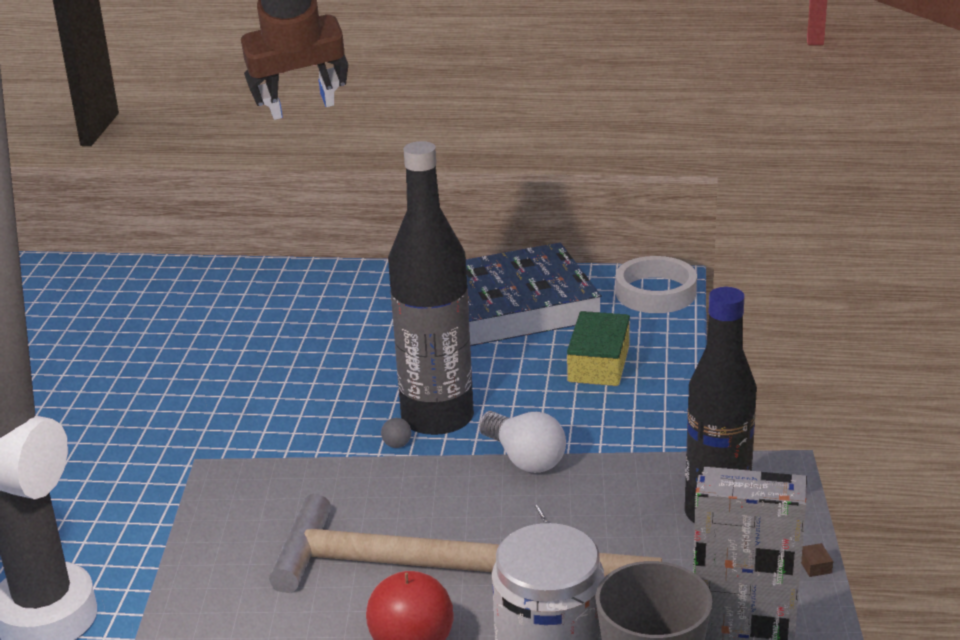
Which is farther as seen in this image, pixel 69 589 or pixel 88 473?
pixel 88 473

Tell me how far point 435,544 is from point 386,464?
0.558 feet

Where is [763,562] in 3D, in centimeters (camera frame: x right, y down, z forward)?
(21.9, 18.8, 117.8)

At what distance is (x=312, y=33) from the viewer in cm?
152.2

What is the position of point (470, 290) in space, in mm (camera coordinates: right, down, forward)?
(-11, -34, 1738)

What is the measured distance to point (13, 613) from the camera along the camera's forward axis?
128.5 cm

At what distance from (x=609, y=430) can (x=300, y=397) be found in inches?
13.09

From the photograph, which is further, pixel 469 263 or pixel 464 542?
pixel 469 263

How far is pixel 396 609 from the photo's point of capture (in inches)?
48.50

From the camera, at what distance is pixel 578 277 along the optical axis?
175.4 cm

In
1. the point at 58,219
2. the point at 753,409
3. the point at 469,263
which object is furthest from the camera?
the point at 58,219

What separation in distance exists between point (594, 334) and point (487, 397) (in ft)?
0.441

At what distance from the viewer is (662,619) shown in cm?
120.8

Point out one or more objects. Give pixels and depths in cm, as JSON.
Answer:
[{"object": "bulb", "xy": [527, 439], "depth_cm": 145.0}]

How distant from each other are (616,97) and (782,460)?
2.847 meters

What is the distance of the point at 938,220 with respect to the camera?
3.512 metres

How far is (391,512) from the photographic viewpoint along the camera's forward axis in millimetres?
1439

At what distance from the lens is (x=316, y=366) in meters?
1.672
